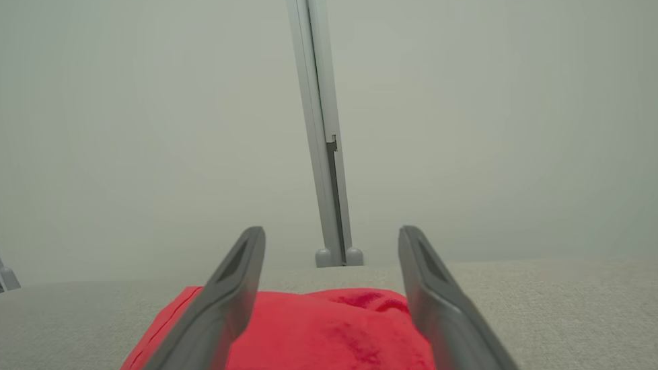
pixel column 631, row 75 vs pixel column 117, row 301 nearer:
Pixel column 117, row 301
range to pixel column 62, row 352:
32 centimeters
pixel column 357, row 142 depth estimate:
71 centimeters
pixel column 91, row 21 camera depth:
71 centimeters
